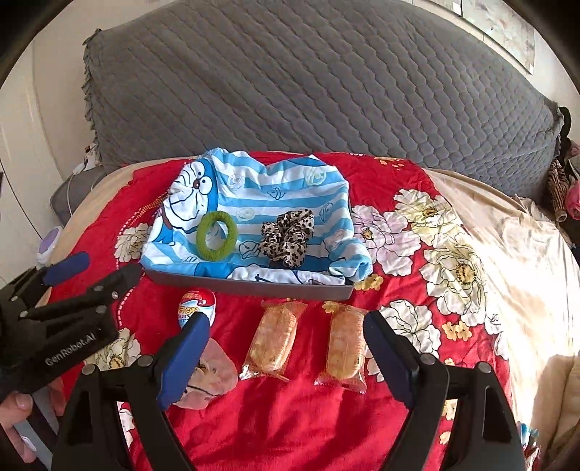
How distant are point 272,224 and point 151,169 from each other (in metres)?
0.425

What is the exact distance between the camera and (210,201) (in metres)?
0.397

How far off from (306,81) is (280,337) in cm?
60.1

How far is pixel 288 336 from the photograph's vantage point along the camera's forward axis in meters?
0.228

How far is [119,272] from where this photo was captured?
4.89 inches

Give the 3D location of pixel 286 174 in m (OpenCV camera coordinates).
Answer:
(-0.004, -0.139, 0.376)

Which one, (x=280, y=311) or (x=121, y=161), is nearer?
(x=280, y=311)

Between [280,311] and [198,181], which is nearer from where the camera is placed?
[280,311]

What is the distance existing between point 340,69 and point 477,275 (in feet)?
1.898

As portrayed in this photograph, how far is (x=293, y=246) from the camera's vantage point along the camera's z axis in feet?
1.002

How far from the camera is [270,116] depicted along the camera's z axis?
0.534 meters

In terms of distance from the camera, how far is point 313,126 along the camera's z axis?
1.809 ft

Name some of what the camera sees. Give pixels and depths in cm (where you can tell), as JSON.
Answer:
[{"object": "grey tray", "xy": [254, 286], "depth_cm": 27.3}, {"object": "chocolate egg", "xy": [196, 306]}, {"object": "green hair ring", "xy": [214, 255]}, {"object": "leopard-print scrunchie", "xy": [288, 239]}]

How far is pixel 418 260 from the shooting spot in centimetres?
30.6

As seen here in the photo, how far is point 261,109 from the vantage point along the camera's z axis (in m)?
0.519

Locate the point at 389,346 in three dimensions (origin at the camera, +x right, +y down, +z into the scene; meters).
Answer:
(0.043, 0.040, 0.082)

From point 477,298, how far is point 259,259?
34.5cm

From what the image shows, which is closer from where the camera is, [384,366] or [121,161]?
[384,366]
